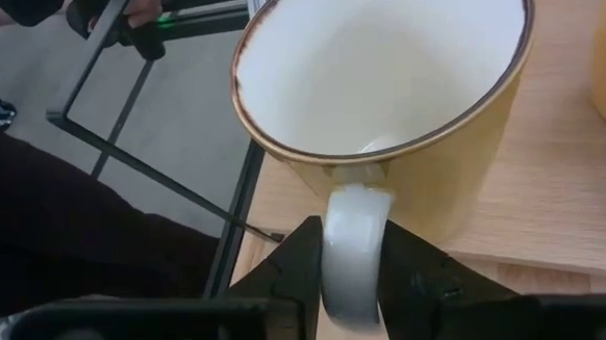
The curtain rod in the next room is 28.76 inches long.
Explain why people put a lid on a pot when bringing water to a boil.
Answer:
A lid traps heat and steam, so the water boils faster.
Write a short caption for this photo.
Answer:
A gripper reaching for a mug's handle
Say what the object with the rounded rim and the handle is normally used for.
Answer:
Holding drinks
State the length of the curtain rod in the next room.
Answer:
28.76 inches
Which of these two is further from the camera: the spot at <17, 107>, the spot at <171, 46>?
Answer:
The spot at <17, 107>
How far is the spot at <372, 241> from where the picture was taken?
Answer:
About 89 millimeters
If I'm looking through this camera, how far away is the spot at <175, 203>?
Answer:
About 1475 millimeters
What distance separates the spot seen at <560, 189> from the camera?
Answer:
About 167 millimeters
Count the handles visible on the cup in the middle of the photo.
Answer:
There is one handle visible.
